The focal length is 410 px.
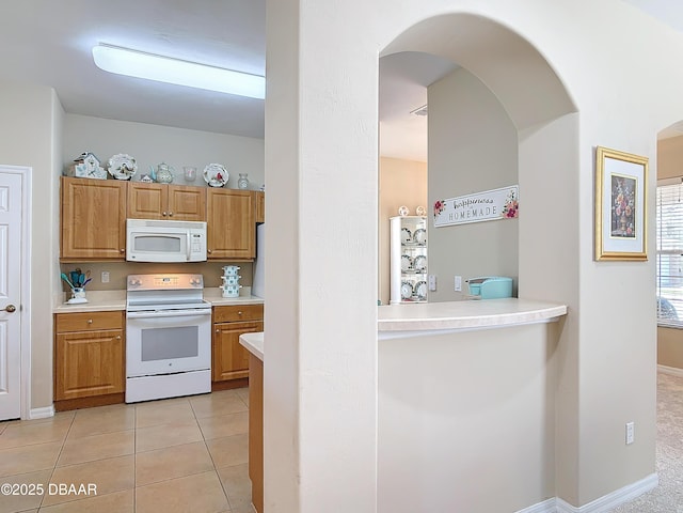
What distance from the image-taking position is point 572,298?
80.4 inches

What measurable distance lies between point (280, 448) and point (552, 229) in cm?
168

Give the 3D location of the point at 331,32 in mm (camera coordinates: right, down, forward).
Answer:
(-33, -730, 1352)

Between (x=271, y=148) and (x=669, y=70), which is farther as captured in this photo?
(x=669, y=70)

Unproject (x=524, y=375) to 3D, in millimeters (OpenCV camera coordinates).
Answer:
(882, 573, 1995)

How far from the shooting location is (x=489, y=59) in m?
2.00

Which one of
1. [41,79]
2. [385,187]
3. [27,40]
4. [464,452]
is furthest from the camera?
[385,187]

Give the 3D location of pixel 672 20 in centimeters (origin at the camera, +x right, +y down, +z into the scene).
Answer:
(191, -136, 239)

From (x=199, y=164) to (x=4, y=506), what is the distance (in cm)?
338

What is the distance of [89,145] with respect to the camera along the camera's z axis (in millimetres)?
4117

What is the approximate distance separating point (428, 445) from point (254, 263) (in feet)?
11.4

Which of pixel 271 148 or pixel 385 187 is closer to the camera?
pixel 271 148

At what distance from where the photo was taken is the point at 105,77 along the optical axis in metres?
3.18

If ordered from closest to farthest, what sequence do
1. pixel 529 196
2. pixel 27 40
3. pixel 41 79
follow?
pixel 529 196, pixel 27 40, pixel 41 79

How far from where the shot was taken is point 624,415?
223cm

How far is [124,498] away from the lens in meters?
2.25

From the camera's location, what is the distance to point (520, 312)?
1.79 meters

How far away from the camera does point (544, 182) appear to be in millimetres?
2182

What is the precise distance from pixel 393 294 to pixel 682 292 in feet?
10.8

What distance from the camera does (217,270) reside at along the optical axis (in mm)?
4703

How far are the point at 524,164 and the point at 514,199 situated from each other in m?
0.34

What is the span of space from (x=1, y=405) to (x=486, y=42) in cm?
430
